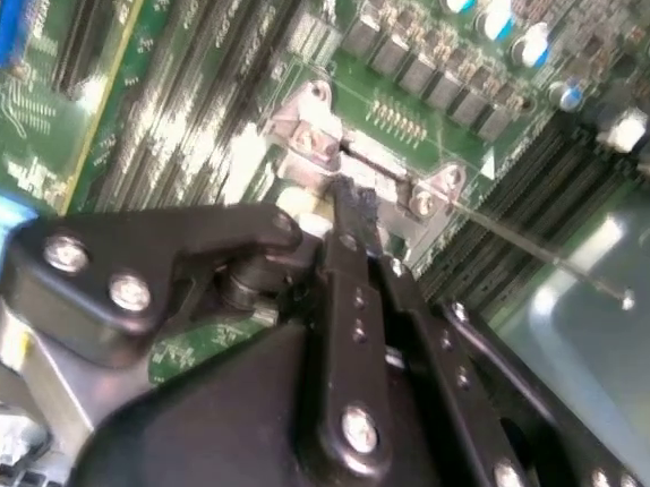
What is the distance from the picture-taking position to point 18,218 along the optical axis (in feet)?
0.502

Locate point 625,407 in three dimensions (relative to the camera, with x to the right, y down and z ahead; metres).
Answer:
(0.093, 0.051, 0.141)

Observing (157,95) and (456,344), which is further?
(157,95)

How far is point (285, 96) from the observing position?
14.2 centimetres

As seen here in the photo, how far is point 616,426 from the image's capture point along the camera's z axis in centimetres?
14.1

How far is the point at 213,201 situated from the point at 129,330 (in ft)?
0.320

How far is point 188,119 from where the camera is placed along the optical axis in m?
0.142

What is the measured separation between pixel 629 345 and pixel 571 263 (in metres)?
0.040

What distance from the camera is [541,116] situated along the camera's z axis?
5.95 inches

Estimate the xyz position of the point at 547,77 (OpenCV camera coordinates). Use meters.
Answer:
(0.071, -0.053, 0.145)

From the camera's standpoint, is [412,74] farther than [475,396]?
Yes

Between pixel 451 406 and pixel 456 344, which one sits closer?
pixel 451 406

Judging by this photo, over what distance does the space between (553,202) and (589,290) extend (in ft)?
0.123

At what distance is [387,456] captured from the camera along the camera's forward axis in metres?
0.061

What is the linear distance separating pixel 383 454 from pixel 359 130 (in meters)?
0.109

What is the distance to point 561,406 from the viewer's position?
0.330 ft

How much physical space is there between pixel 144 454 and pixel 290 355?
3.2cm

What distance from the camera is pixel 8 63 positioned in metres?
0.131

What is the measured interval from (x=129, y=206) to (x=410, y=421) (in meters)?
0.121

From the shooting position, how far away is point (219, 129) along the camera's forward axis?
144 millimetres

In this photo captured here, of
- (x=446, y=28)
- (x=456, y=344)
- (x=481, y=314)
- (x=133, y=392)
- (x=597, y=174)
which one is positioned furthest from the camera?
(x=481, y=314)

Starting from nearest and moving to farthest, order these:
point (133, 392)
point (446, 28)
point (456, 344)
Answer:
point (133, 392) < point (456, 344) < point (446, 28)

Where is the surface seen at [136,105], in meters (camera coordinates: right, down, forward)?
(-0.059, -0.043, 0.138)
